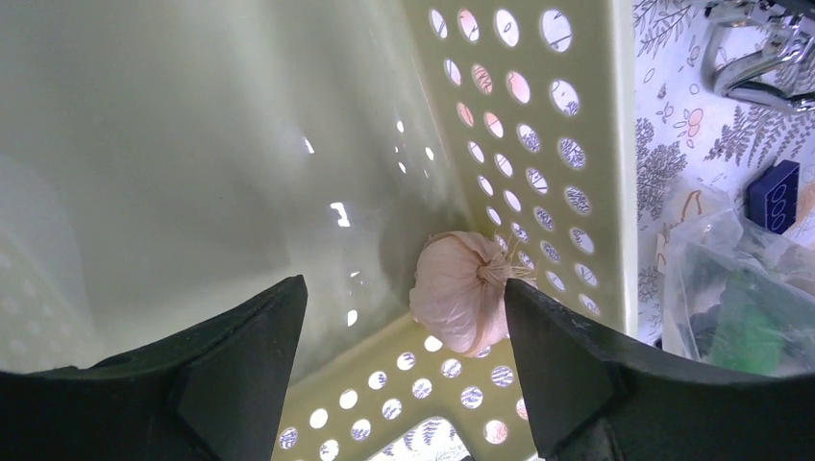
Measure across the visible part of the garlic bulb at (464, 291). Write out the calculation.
Physical size ~ 4.3 cm
Endpoints: (442, 341), (489, 238)
Size in the image = sqrt((489 - 442)**2 + (341 - 238)**2) = 113 px
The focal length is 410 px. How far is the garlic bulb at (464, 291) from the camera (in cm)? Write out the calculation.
Distance from the camera = focal length * physical size / size in the image = 410 * 4.3 / 113 = 15.6 cm
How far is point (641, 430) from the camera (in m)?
0.063
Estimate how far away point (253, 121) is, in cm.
13.1
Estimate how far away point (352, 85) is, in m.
0.138
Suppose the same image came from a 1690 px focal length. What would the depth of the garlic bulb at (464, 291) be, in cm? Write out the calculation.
Distance from the camera = focal length * physical size / size in the image = 1690 * 4.3 / 113 = 64.3 cm
